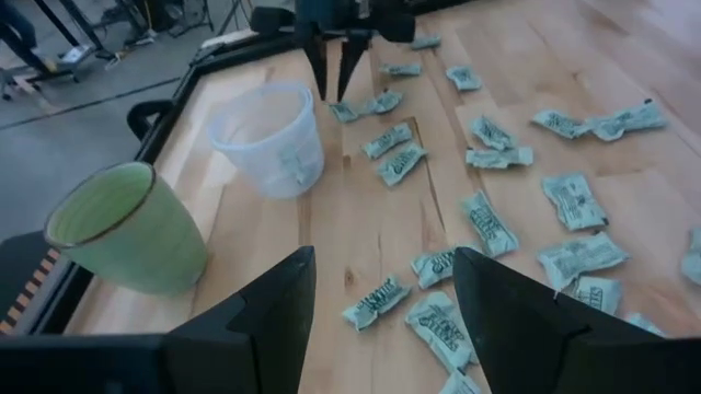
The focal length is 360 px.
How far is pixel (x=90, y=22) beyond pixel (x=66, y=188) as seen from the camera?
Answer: 133 centimetres
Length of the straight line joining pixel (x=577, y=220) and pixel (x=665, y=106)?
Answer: 17 centimetres
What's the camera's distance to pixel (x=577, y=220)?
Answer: 27 centimetres
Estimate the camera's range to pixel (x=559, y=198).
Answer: 29 centimetres
